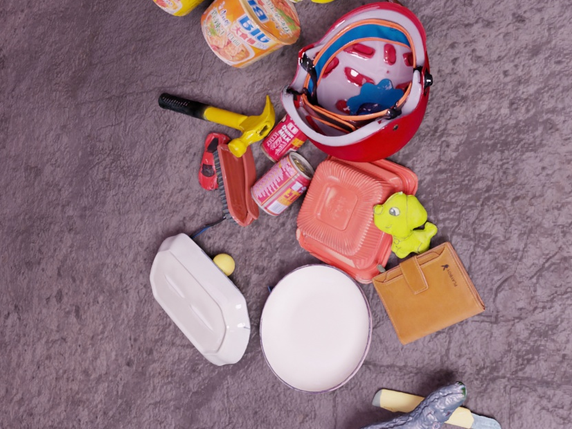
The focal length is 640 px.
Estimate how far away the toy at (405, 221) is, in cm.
90.7
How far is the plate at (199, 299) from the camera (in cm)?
110.9
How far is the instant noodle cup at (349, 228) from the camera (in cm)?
96.4
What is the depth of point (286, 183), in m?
1.009
